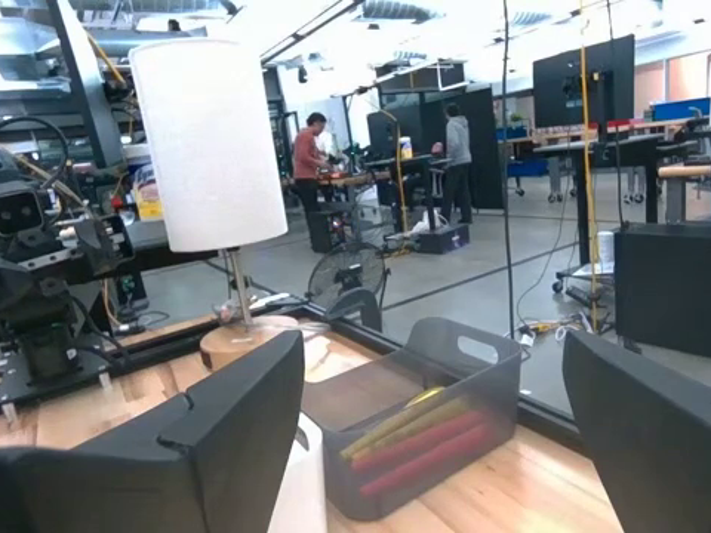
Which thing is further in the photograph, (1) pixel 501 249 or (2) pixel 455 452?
(1) pixel 501 249

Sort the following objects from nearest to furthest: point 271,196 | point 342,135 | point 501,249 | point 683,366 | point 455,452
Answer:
point 455,452 → point 271,196 → point 683,366 → point 501,249 → point 342,135

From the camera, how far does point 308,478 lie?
0.318 meters

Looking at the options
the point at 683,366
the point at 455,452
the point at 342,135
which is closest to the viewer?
the point at 455,452

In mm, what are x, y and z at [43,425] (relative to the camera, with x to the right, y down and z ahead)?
(-363, 187, 590)

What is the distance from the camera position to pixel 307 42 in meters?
5.072

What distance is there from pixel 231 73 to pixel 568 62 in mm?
2399

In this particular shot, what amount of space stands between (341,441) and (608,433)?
0.274 metres

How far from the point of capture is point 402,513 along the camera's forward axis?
358mm

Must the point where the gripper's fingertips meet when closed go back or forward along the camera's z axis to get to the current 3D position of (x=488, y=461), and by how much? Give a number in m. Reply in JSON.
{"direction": "forward", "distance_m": 0.289}

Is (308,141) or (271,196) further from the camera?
(308,141)

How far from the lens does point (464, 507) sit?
35.2cm

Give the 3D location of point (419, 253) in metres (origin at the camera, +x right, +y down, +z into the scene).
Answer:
(0.624, -0.120, 4.580)

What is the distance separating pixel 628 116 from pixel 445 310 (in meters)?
1.515

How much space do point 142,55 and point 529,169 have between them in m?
5.017

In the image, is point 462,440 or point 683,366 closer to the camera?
point 462,440

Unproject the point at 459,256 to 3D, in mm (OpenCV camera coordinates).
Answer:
(940, -86, 4252)

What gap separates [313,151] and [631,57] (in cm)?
277.1

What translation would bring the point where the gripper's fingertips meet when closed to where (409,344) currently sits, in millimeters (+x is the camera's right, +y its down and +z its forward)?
(42, 67, 425)

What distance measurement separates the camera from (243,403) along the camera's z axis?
7.3cm

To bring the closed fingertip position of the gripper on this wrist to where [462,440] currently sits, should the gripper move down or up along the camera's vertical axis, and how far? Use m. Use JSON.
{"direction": "down", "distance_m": 0.123}

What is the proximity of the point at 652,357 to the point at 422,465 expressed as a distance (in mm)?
2193

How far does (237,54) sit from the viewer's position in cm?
60.6

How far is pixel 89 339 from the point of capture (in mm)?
751

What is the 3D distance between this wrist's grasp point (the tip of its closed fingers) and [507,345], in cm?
34.9

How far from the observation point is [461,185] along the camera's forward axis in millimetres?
4597

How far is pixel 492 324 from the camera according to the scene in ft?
8.909
